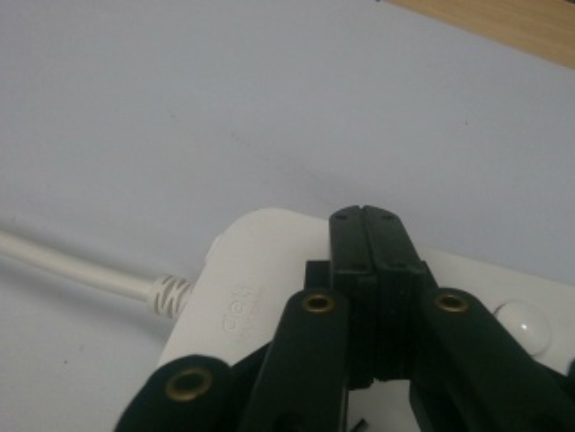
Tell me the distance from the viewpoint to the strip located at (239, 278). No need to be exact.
About 11 cm from the camera.
